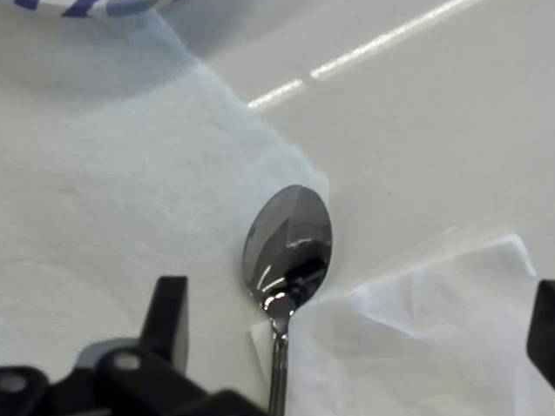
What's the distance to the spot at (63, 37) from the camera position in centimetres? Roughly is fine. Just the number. 24
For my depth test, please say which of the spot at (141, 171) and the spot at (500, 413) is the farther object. spot at (500, 413)
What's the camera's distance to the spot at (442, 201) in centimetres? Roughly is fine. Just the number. 27
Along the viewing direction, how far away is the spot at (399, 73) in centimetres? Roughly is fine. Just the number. 27
